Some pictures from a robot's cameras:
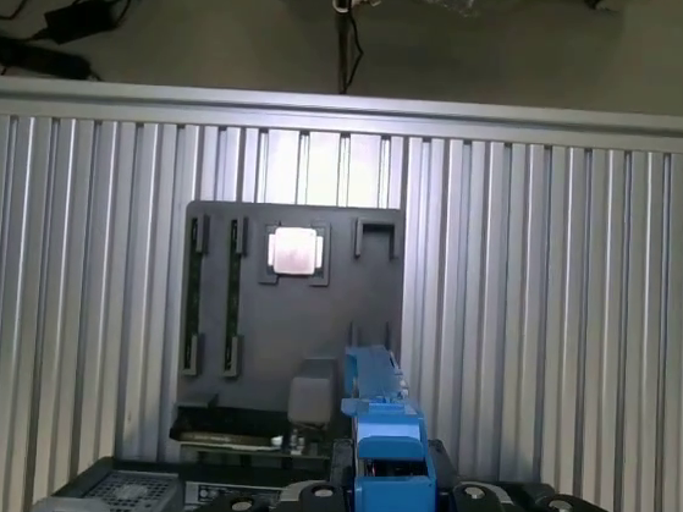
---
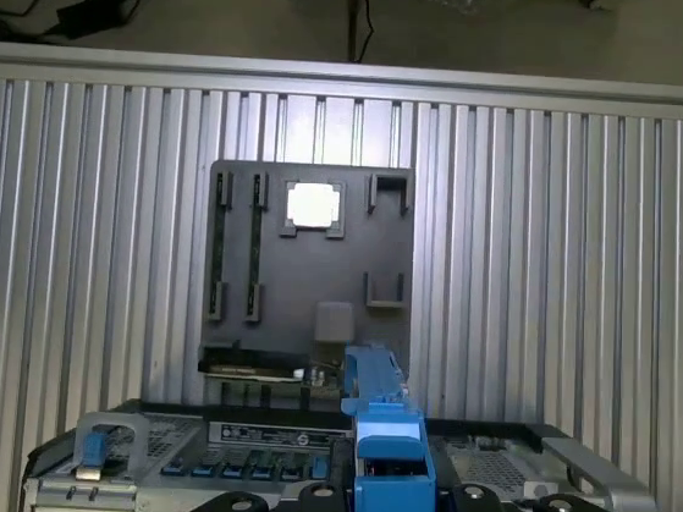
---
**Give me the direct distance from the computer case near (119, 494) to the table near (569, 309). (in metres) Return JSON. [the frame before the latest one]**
{"answer_m": 0.434}

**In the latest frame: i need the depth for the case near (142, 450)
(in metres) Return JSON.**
{"answer_m": 0.336}

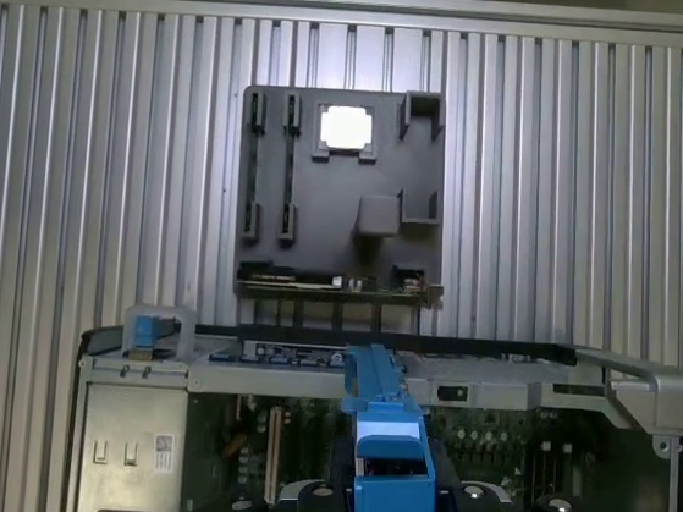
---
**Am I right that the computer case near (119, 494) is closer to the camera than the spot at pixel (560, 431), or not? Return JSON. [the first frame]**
{"answer": true}

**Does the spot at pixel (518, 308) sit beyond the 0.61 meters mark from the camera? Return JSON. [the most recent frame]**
{"answer": false}

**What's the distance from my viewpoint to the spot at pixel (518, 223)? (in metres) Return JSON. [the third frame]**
{"answer_m": 0.492}

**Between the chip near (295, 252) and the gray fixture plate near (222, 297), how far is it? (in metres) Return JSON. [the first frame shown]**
{"answer_m": 0.080}

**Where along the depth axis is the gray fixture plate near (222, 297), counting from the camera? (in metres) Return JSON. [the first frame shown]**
{"answer_m": 0.447}

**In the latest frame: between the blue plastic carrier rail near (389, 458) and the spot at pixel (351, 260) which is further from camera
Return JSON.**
{"answer": "spot at pixel (351, 260)"}

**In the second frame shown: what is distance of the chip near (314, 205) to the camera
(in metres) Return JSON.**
{"answer_m": 0.471}

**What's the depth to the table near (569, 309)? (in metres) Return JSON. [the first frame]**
{"answer_m": 0.458}

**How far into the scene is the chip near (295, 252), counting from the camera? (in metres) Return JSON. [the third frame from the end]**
{"answer_m": 0.438}

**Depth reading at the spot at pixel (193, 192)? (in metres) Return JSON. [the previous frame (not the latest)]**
{"answer_m": 0.491}

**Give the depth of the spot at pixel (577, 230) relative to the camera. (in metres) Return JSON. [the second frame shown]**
{"answer_m": 0.494}

